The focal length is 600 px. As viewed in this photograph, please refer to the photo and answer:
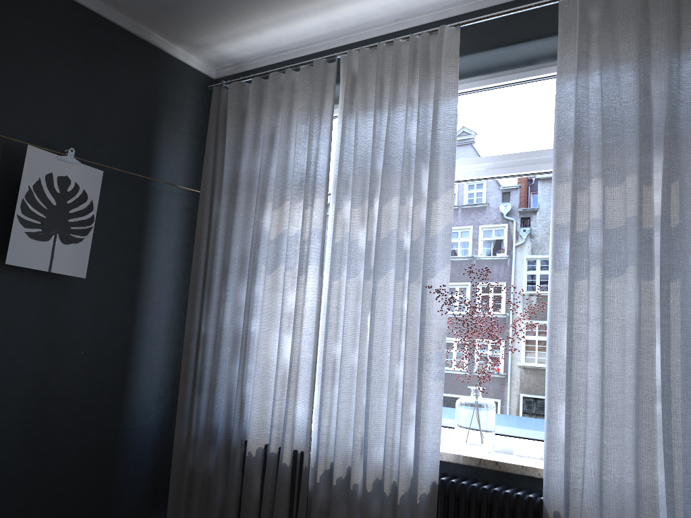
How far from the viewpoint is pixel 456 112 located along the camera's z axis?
2737mm

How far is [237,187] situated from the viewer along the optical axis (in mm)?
3460

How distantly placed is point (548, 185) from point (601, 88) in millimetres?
578

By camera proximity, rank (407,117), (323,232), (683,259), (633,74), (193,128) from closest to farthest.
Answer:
(683,259), (633,74), (407,117), (323,232), (193,128)

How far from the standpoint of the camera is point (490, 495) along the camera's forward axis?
2434 millimetres

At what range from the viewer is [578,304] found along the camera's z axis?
7.40ft

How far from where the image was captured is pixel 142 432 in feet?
11.3

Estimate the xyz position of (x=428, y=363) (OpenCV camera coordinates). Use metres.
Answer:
(0.36, 0.41, 2.57)

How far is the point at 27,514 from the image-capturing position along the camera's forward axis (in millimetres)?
2873

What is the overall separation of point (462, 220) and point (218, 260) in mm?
1378

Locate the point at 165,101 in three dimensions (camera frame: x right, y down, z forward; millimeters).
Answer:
(-1082, -1005, 3600)

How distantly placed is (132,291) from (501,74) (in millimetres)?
2308

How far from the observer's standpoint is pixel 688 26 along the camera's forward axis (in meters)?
2.24

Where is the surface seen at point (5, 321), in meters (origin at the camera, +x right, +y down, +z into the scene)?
(-1.59, 0.25, 2.80)

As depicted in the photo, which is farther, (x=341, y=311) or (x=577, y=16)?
(x=341, y=311)

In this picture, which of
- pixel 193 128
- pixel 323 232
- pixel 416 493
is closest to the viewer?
pixel 416 493

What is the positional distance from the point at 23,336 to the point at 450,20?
8.56ft

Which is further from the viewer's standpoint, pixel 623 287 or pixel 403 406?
pixel 403 406

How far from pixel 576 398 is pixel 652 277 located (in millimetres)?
517

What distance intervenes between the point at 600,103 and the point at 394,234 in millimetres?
1023

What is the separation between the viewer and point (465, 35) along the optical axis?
116 inches

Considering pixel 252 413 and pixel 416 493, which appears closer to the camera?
pixel 416 493

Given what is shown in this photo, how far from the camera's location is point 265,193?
3323mm
